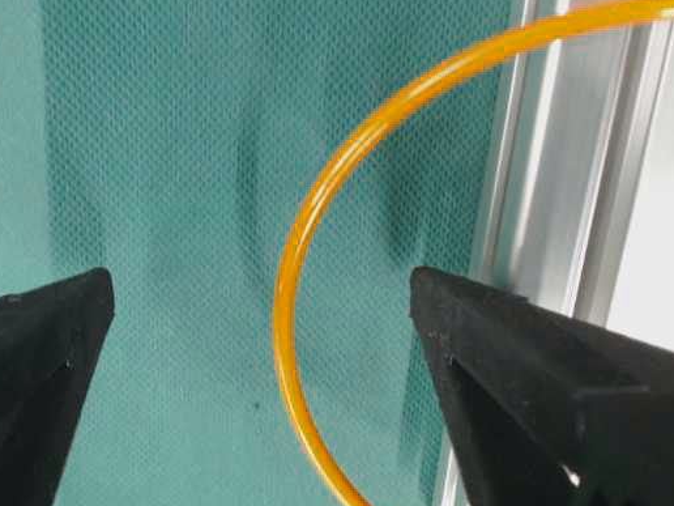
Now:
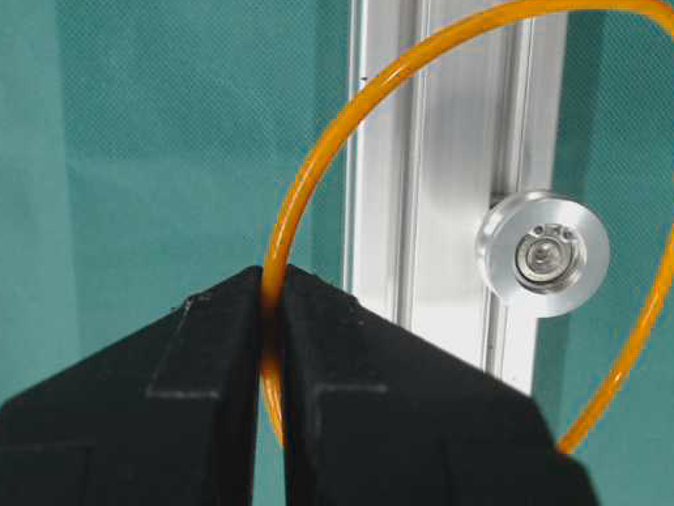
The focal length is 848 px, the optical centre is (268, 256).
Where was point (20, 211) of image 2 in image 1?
out of view
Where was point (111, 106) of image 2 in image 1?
out of view
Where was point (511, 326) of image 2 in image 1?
out of view
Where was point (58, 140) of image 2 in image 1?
out of view
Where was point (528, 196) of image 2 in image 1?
out of view
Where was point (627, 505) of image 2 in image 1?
out of view
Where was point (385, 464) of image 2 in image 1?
on the gripper
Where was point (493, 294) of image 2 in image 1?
out of view
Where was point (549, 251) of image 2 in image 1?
out of view
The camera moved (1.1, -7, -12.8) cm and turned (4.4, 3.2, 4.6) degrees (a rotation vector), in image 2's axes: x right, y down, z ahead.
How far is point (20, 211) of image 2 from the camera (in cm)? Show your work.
Same point in image 1: out of view, so can't triangulate
Depth by eye ≈ 28.0 cm
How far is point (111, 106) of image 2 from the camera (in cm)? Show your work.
Same point in image 1: out of view, so can't triangulate
Depth by eye ≈ 27.1 cm
